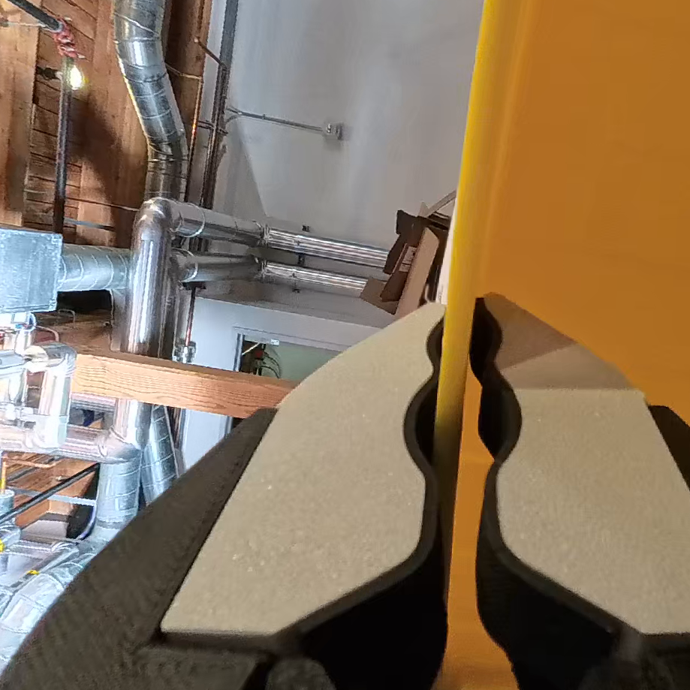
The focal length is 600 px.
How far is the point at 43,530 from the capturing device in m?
4.397

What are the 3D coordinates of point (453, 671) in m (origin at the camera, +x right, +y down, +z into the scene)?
(0.025, 0.072, 0.131)

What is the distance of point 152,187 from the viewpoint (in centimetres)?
373.3

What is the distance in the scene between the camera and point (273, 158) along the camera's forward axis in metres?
4.746

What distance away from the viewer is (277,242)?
4601 mm

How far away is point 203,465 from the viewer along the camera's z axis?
8.8 centimetres

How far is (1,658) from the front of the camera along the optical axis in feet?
10.030

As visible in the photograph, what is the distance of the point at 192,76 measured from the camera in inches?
157.83

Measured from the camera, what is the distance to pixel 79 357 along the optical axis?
3019 mm

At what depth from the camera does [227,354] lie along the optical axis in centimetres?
433.8
